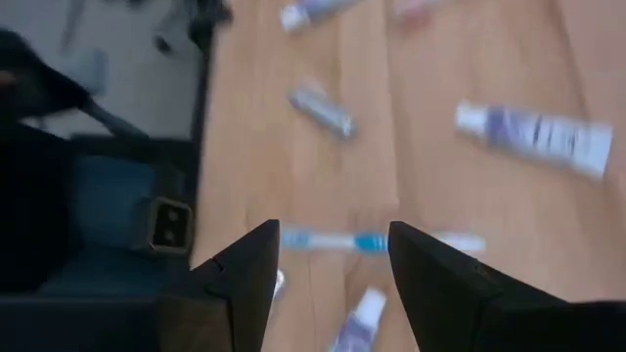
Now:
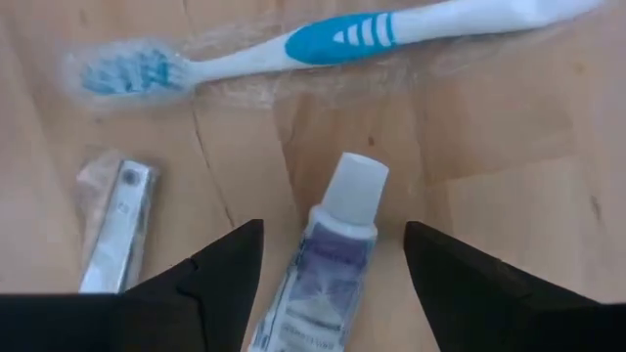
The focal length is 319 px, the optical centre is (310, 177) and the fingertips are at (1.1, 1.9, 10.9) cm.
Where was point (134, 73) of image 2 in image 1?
[294, 239]
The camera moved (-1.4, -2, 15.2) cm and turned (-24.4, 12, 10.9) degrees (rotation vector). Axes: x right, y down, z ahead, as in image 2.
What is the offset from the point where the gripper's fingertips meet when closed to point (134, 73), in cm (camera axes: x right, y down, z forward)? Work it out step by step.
Match in image 1: (294, 239)
Lens distortion: small
With the camera's turn undone = (294, 239) rotated by (24.4, -12, -10.9) degrees = (224, 110)
Shift in x = 224 − 134 = 90 px
Pixels from centre = 224 − 310 = -86 px
Depth = (focal length × move right − pixels from centre × move ahead) ÷ shift = (319 × (-1.4) − (-86) × 15.2) ÷ 90 = (-446.6 − (-1307.2)) ÷ 90 = 860.6 ÷ 90 = 9.6 cm
Right of the camera = (x − centre x) × depth ÷ focal length = (134 − 310) × 9.6 ÷ 319 = -5.3 cm
Down from the camera = (y − centre y) × depth ÷ focal length = (73 − 177) × 9.6 ÷ 319 = -3.1 cm
Offset = (right, down, depth) − fingertips = (-5.3, -3.1, 9.6) − (1.1, 1.9, 10.9) = (-6.4, -5.0, -1.3) cm
Is that point where the fingertips would close? no
